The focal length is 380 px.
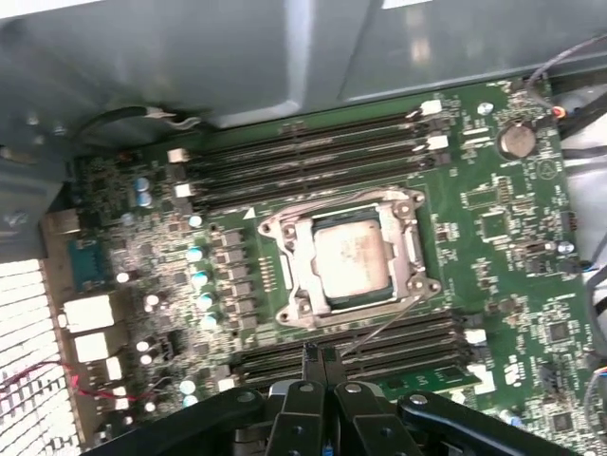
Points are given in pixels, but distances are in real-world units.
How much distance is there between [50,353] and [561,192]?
310 millimetres

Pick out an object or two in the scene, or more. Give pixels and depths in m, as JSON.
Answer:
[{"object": "memory-slot", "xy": [378, 347], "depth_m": 0.233}, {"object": "socket", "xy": [304, 249], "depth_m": 0.228}, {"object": "cpu", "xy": [352, 261], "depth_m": 0.227}, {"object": "thin retention lever", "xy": [389, 318], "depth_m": 0.236}]

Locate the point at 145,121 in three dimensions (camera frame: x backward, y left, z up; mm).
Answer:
(-199, 83, 61)

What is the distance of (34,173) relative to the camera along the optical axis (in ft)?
0.541

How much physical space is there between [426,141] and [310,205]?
0.081 metres

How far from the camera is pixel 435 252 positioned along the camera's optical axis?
0.236 meters

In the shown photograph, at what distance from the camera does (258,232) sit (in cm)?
23.3

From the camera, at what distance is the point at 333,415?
0.362ft

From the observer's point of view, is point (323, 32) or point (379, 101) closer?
point (323, 32)

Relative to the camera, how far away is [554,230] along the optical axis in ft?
0.779

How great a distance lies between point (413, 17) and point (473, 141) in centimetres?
11.8

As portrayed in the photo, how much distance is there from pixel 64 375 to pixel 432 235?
224 millimetres

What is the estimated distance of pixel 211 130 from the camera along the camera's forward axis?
23.1 cm

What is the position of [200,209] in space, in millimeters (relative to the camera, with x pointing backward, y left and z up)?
(-221, 59, 15)

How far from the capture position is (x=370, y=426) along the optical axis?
0.296ft

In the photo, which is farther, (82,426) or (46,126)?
(82,426)

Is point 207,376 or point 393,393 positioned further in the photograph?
point 207,376

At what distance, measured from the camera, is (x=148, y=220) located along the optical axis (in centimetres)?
23.2
